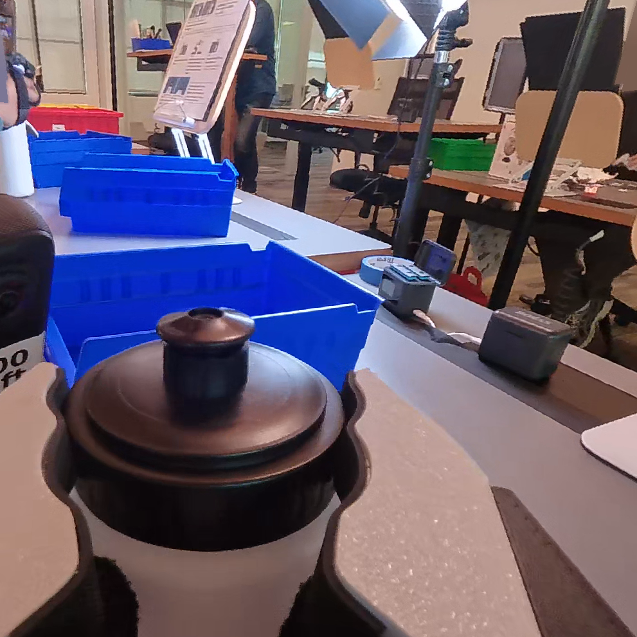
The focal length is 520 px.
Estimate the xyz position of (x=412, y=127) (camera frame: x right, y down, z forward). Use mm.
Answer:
(349, -772, 2533)

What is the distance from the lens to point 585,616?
0.073 m

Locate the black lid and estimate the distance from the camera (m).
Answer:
(204, 429), 0.103 m

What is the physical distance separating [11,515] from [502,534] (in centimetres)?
7.7

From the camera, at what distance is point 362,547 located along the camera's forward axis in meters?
0.077

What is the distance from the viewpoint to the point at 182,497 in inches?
3.71

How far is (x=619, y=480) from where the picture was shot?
0.479m

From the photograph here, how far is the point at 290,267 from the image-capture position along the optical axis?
2.059 ft

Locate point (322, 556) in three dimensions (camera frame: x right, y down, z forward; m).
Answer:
(0.000, 0.035, 0.073)

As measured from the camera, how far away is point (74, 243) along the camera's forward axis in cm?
79.3

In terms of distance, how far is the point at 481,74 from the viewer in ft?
18.385

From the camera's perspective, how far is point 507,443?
0.505 meters

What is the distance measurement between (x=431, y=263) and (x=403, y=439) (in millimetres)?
712

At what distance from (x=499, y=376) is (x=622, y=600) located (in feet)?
0.992

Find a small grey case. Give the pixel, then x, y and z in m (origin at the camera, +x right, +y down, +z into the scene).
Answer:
(524, 342), at (0.212, 0.037, 0.629)

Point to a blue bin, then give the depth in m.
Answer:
[210, 281], 0.622 m
